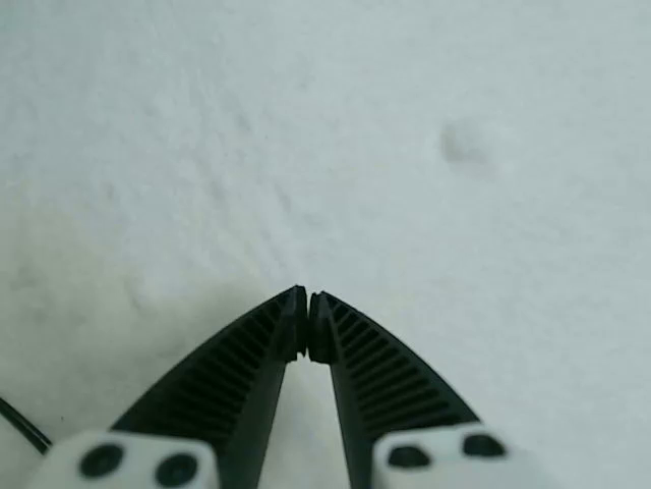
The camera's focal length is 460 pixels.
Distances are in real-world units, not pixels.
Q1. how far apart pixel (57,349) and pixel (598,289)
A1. roughly 192 mm

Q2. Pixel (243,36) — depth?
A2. roughly 185 mm

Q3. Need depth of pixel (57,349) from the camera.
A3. roughly 165 mm

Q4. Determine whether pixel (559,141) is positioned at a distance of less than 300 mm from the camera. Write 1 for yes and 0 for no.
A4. 1

